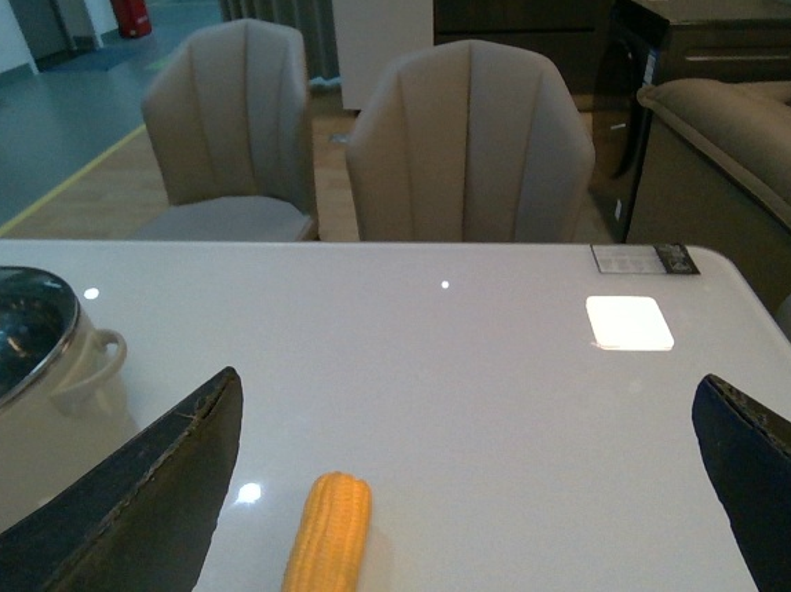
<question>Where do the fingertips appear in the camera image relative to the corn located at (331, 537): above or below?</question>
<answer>Above.</answer>
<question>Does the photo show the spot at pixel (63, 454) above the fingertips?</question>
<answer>No.</answer>
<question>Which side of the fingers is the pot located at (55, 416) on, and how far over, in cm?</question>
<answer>Left: 27.8 cm.</answer>
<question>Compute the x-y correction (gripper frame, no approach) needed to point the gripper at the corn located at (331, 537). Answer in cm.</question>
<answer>Left: 7.2 cm, down: 28.4 cm.</answer>
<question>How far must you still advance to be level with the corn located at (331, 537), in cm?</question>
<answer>15.9 cm.</answer>
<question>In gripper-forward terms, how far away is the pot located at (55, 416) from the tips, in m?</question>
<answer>0.214 m.</answer>
